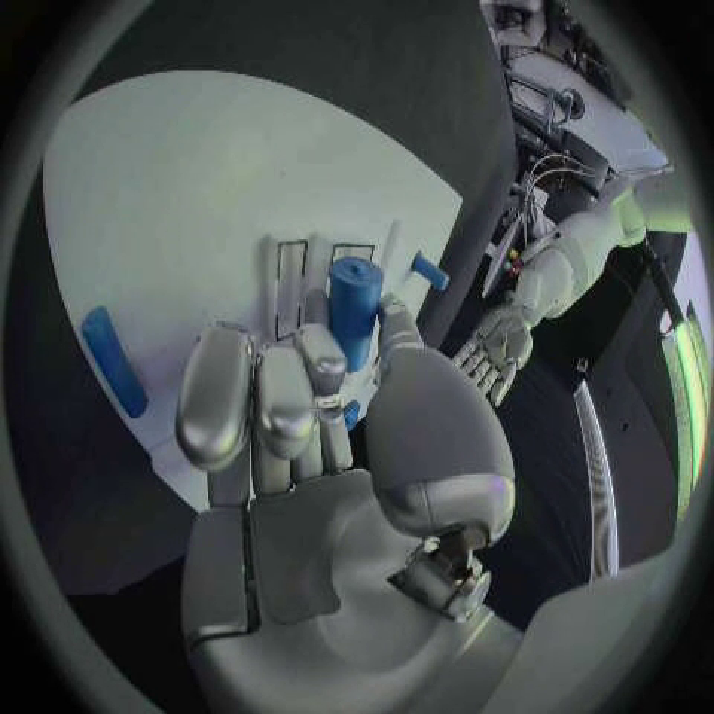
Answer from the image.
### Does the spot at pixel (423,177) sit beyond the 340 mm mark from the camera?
no

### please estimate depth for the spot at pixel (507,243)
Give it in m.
The camera is 1.156 m from the spot at pixel (507,243).

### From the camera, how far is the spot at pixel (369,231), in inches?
6.1 in.

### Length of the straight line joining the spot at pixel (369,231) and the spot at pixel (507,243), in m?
That's roughly 1.629 m.

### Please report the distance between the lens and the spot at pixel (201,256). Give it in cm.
It's 8.1 cm away.

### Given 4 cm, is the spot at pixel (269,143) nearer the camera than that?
no

